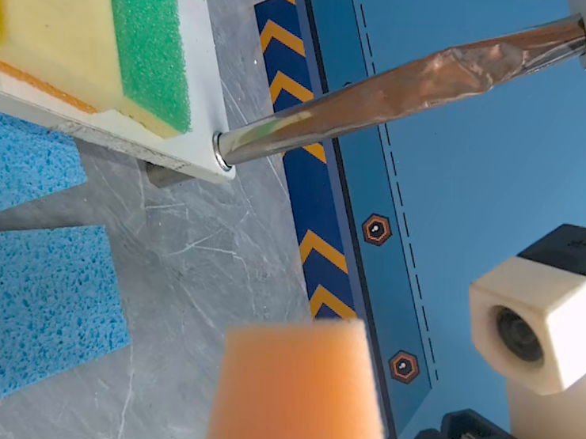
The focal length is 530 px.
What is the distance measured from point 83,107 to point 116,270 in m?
0.135

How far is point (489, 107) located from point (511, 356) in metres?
0.667

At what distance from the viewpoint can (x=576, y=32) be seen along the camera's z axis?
347 mm

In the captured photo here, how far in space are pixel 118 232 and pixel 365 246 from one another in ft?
1.594

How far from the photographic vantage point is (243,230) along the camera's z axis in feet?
1.990

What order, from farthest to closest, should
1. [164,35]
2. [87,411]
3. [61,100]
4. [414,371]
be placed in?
[414,371] > [164,35] > [87,411] > [61,100]

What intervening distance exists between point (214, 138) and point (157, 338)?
6.02 inches

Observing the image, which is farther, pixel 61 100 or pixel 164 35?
pixel 164 35

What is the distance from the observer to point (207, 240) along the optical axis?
0.520m

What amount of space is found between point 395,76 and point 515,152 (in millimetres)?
438

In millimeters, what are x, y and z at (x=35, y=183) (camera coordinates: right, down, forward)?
(-148, -18, 310)

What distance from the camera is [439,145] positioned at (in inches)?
31.19

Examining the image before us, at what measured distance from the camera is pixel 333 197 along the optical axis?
82.5 cm

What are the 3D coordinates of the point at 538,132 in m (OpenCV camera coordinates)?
(0.342, -0.110, 0.750)

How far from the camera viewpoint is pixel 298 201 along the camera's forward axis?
32.90 inches

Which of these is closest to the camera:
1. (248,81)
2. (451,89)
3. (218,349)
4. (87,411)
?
(87,411)

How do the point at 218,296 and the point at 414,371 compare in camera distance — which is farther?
the point at 414,371

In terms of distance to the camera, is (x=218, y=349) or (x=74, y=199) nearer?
(x=74, y=199)

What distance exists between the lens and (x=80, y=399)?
0.320 m

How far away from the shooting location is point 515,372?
16.9 cm

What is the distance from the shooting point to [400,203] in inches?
31.63

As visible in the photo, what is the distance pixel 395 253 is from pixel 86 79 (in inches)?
23.85

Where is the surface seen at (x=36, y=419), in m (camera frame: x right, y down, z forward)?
(-0.142, 0.104, 0.288)
